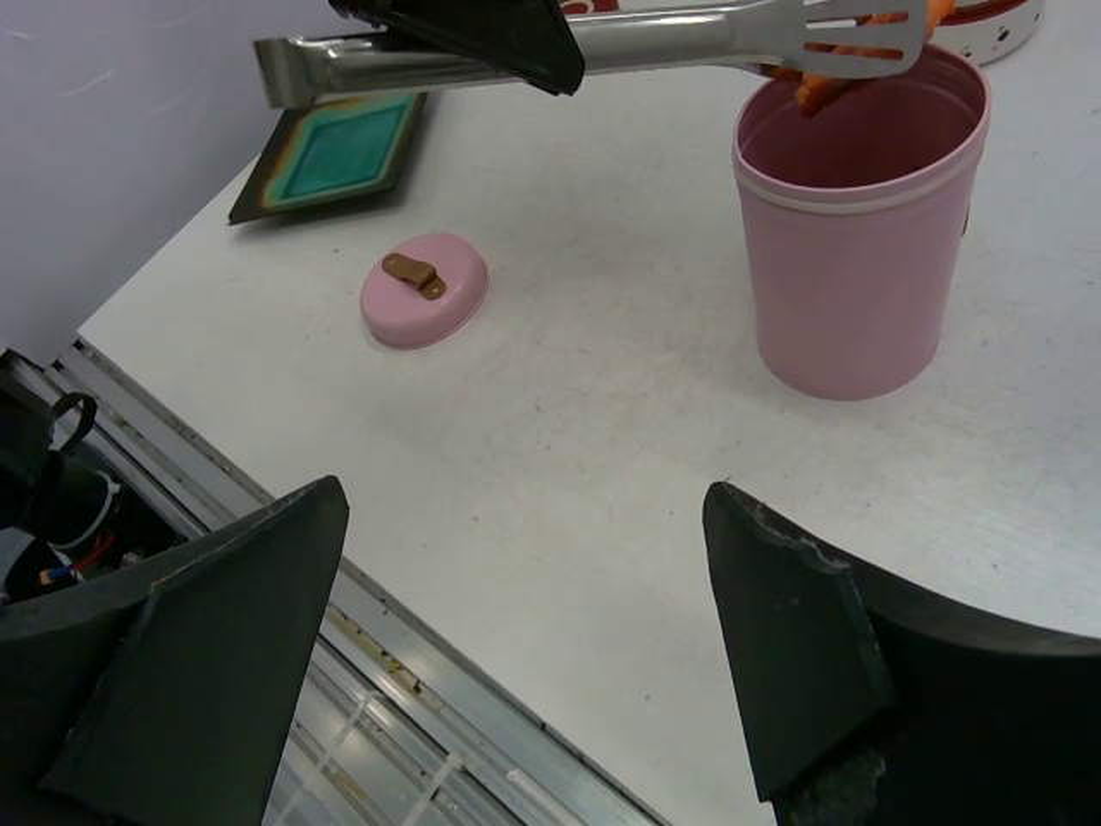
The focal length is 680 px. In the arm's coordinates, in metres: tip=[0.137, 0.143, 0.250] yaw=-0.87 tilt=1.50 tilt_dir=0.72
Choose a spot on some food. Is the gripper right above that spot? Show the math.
Food: pixel (819, 90)
Going straight down, the gripper lands at: (694, 715)
Gap right in the picture ≈ 0.108 m
Gap up in the picture ≈ 0.216 m
Picture right, in the arm's axes = (cos(yaw), sin(yaw)) = (cos(-0.87), sin(-0.87)) = (0.645, -0.764)
Picture up, in the arm's axes = (-sin(yaw), cos(yaw)) = (0.764, 0.645)
Move = gap right × picture right + gap up × picture up = 0.108 × (0.645, -0.764) + 0.216 × (0.764, 0.645) = (0.235, 0.057) m
Target = tip + move = (0.137, 0.143) + (0.235, 0.057) = (0.372, 0.200) m
Distance to move = √(0.235² + 0.057²) = 0.242 m
Lined up (within 0.02 m)? 0.242 ≥ 0.02, so no
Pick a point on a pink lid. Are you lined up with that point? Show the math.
Pink lid: pixel (430, 284)
Going straight down, the gripper lands at: (694, 715)
Gap right in the picture ≈ -0.162 m
Gap up in the picture ≈ 0.318 m
Picture right, in the arm's axes = (cos(yaw), sin(yaw)) = (cos(-0.87), sin(-0.87)) = (0.645, -0.764)
Picture up, in the arm's axes = (-sin(yaw), cos(yaw)) = (0.764, 0.645)
Move = gap right × picture right + gap up × picture up = -0.162 × (0.645, -0.764) + 0.318 × (0.764, 0.645) = (0.138, 0.329) m
Target = tip + move = (0.137, 0.143) + (0.138, 0.329) = (0.275, 0.472) m
Distance to move = √(0.138² + 0.329²) = 0.357 m
Lined up (within 0.02 m)? 0.357 ≥ 0.02, so no
